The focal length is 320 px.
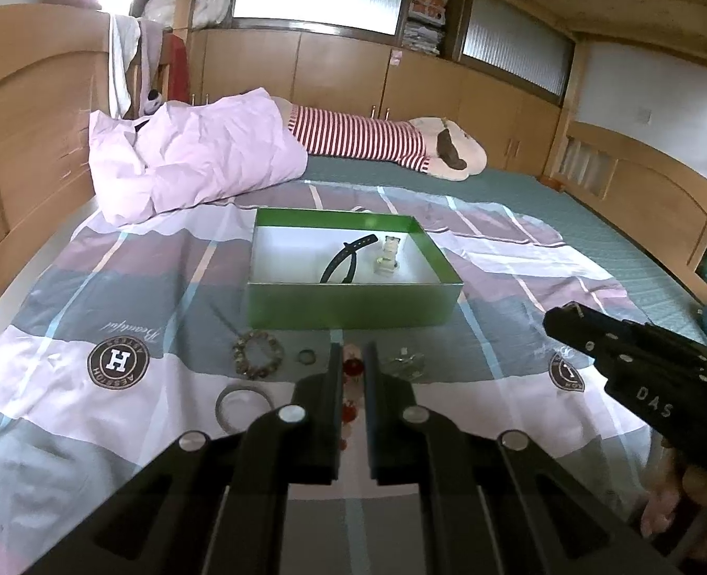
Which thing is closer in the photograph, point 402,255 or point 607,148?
point 402,255

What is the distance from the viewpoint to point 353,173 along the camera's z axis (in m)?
0.957

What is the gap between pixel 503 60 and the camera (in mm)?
1186

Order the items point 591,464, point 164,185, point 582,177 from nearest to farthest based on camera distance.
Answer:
point 591,464, point 164,185, point 582,177

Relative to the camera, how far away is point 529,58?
46.50 inches

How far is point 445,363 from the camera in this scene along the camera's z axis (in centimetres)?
39.2

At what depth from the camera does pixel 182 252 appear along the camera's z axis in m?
0.469

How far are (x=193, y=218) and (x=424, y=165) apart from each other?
83.4 cm

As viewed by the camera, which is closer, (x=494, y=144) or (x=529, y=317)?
(x=529, y=317)

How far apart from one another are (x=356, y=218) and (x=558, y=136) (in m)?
1.623

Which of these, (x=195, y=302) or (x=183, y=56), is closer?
(x=195, y=302)

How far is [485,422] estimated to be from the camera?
0.324 m

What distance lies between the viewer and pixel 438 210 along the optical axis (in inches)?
32.14

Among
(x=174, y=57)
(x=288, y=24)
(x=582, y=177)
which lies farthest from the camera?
(x=582, y=177)

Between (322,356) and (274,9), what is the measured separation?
4.527 ft

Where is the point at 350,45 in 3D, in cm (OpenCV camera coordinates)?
(-0.9, -98.0, 104.3)

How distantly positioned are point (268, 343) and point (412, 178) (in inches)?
32.74

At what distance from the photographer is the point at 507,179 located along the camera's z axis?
4.328ft

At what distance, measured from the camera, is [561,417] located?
13.01 inches

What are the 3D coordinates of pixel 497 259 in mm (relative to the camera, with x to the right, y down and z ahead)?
(313, -58, 649)

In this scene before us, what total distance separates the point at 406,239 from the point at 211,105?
62.3 cm

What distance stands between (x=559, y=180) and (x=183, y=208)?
1.823 m

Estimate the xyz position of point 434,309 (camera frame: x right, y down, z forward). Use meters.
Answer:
(0.110, 0.031, 0.427)
